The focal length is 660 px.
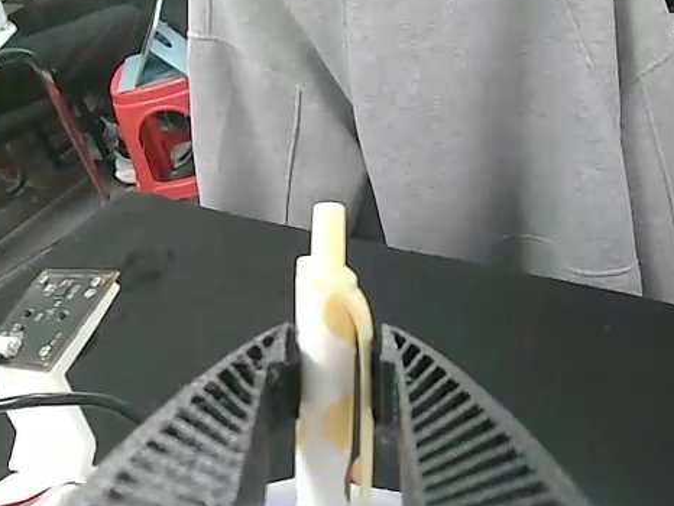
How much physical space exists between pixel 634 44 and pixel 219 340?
16.86 inches

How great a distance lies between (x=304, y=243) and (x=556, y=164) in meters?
0.251

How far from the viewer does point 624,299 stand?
0.511 meters

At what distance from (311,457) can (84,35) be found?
1.921 metres

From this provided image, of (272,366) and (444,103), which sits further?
(444,103)

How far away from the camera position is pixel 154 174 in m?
1.721

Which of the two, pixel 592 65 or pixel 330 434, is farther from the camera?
pixel 592 65

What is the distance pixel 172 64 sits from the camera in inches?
66.90

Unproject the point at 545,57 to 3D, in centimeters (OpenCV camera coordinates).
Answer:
(17.7, -16.6, 54.3)

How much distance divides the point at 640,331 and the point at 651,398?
0.058m

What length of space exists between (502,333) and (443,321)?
49 mm

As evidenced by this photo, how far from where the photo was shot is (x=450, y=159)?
62.4cm

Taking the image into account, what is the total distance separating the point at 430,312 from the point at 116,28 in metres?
1.626

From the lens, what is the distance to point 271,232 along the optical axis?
0.666 metres

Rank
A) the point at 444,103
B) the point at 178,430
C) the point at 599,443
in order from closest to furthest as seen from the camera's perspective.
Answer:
1. the point at 178,430
2. the point at 599,443
3. the point at 444,103

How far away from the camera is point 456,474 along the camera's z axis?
9.0cm

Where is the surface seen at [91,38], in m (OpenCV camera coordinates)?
(-0.672, -0.590, 1.821)

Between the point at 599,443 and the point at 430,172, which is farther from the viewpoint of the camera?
the point at 430,172

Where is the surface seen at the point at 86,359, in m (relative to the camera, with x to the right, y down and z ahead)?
(-0.220, 0.093, 0.594)

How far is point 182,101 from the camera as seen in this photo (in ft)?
5.188

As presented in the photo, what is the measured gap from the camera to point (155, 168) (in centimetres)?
171.9

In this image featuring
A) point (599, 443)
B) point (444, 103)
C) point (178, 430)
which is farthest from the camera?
point (444, 103)

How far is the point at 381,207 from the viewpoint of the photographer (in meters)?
0.686
